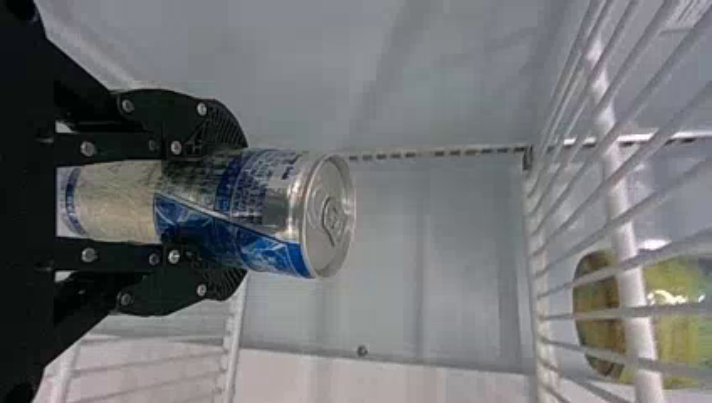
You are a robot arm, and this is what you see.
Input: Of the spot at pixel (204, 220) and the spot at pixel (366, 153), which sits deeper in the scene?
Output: spot at pixel (366, 153)
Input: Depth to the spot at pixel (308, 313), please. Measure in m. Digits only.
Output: 0.372
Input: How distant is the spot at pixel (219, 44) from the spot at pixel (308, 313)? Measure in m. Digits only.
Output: 0.261
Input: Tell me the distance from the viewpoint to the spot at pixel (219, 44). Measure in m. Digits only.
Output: 0.222
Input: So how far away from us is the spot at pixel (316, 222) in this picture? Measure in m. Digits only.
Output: 0.139
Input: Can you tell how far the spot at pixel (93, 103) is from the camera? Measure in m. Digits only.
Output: 0.111
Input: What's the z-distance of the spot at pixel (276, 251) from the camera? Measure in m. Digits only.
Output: 0.132
